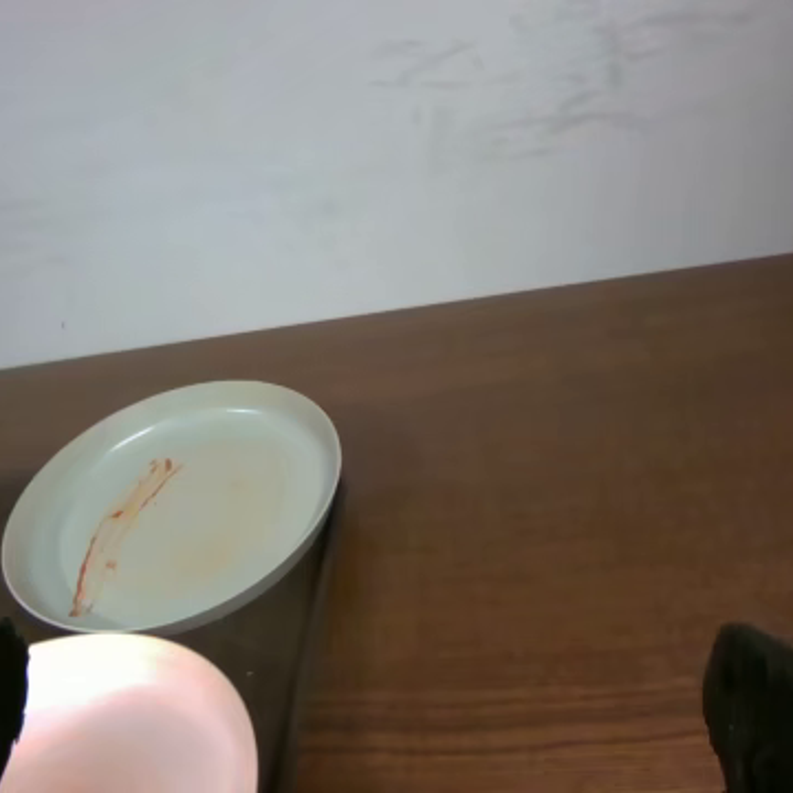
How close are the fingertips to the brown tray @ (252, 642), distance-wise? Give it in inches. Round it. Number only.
10
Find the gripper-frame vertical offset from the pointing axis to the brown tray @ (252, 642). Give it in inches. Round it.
down: 6
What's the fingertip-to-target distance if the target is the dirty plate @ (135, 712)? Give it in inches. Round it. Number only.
10
